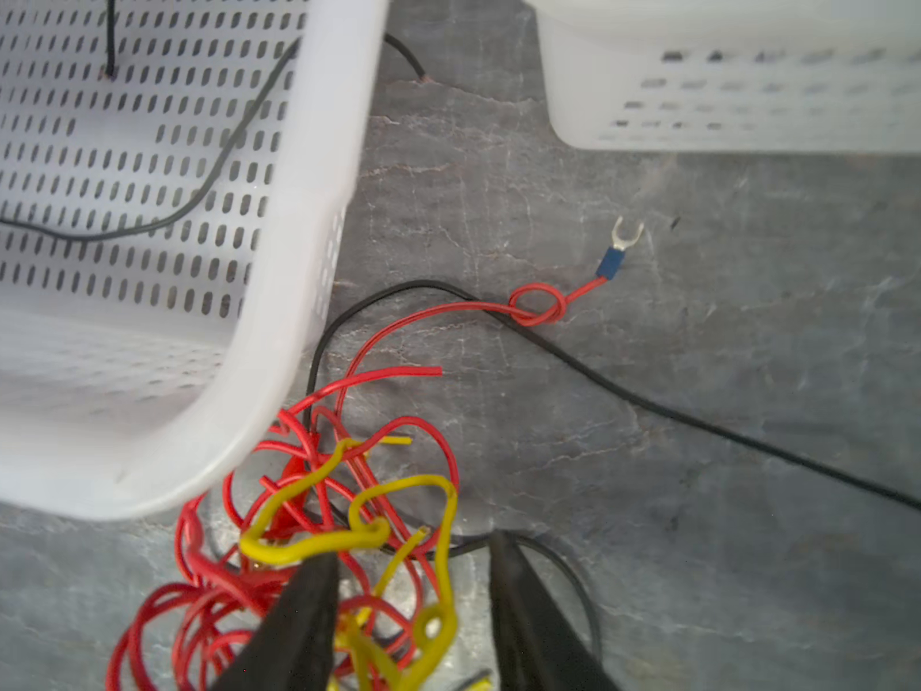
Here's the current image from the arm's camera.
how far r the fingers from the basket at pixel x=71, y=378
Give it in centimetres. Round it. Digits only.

11

